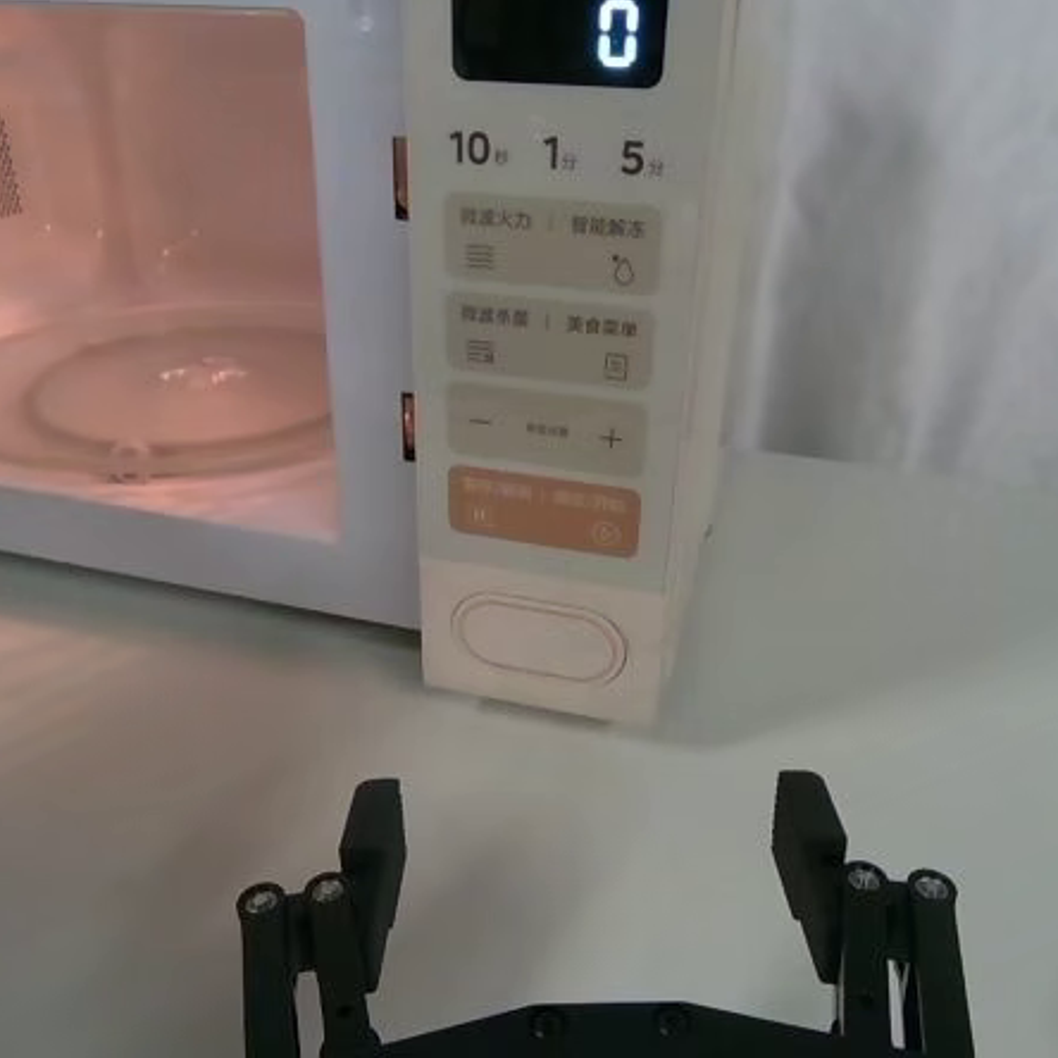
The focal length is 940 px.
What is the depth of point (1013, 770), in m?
0.315
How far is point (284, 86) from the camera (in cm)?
55.5
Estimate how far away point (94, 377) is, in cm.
47.0
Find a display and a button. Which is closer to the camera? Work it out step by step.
Display: pixel (523, 27), depth: about 22.6 cm
Button: pixel (523, 635), depth: about 30.4 cm
Depths: 22.6 < 30.4
Closer: display
